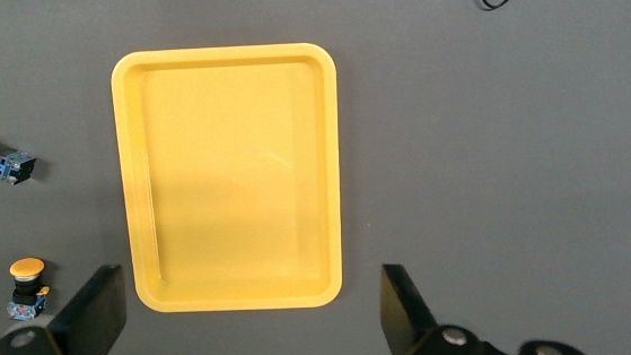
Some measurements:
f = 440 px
1. Teleop here, how wide is the yellow tray so I can set the jaws?
10.4 inches
2. Guess how far the yellow tray is from the lens.
22.0 inches
